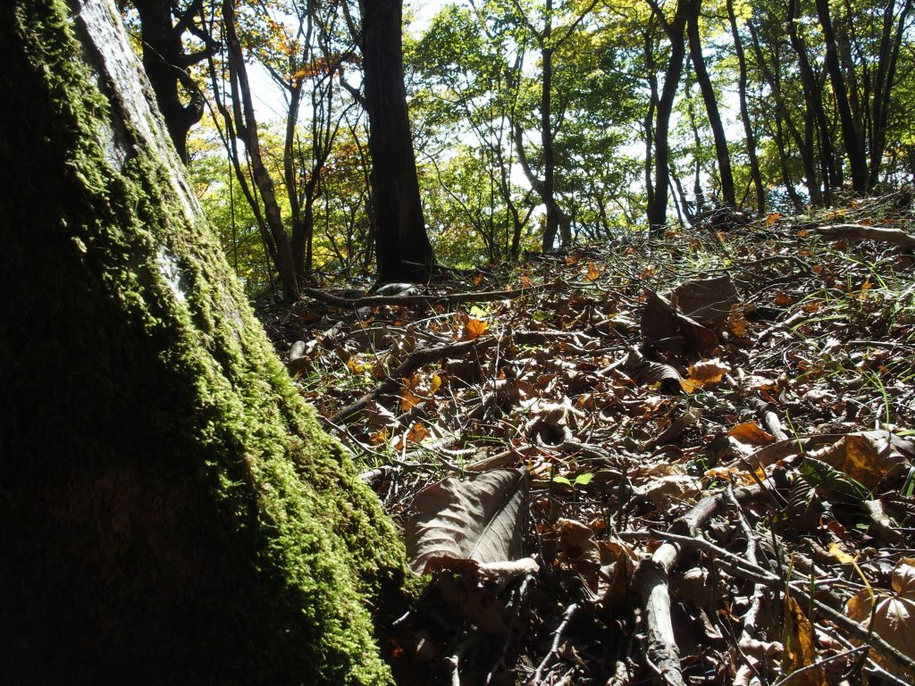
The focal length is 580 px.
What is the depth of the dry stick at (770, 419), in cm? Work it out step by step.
Edges: (756, 397), (780, 441)
Real size ≈ 18.2 cm
Apparent size = √((780 - 756)² + (441 - 397)²) = 50 px
Distance from the camera = focal length · real size / apparent size = 580 · 18.2 / 50 = 211.1 cm
